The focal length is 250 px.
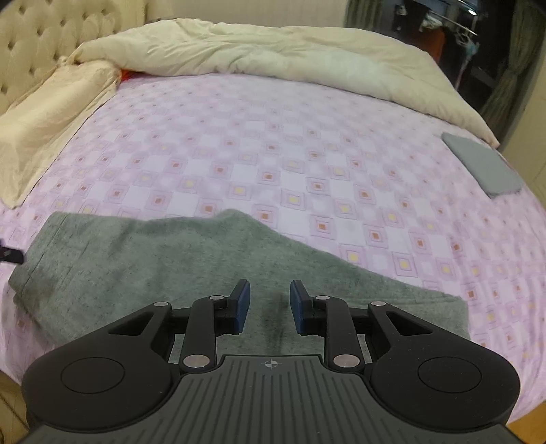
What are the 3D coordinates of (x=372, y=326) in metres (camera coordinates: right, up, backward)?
(0.036, -0.034, -0.081)

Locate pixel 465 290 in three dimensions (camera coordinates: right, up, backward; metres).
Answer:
(0.270, -0.084, -0.270)

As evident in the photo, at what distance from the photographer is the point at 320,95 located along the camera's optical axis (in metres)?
0.63

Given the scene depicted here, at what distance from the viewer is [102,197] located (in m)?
0.32

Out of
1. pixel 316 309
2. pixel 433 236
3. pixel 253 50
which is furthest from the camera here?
pixel 253 50

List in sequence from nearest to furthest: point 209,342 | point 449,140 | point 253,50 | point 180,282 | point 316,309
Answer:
1. point 209,342
2. point 316,309
3. point 180,282
4. point 449,140
5. point 253,50

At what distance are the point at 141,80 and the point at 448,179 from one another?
0.92 metres

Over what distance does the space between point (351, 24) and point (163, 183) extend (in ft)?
6.62

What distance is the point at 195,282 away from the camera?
0.25 meters

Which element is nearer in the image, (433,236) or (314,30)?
(433,236)

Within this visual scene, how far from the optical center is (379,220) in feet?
1.10

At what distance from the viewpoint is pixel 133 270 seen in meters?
0.25

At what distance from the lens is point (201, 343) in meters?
0.07

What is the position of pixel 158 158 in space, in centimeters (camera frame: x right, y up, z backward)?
(-18.6, 11.7, -38.0)

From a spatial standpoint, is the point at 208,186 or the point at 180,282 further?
the point at 208,186

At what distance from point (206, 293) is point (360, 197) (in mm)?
256

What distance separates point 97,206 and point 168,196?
0.11 metres

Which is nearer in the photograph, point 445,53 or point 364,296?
point 364,296

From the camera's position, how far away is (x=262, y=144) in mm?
430

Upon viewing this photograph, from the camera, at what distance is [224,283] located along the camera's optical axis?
0.822 feet

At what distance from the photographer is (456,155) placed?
52.0cm

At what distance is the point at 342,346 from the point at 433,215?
0.39 m

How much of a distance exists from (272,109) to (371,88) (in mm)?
381
